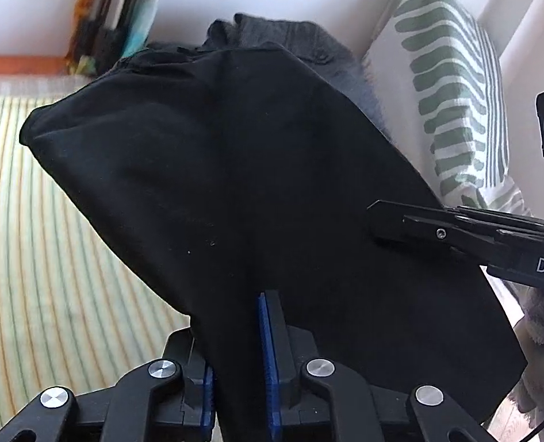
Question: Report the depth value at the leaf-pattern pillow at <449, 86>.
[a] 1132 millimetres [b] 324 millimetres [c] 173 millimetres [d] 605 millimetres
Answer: d

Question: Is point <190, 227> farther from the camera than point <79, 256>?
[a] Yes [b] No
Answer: b

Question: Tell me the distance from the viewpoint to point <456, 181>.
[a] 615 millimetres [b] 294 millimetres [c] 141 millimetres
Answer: a

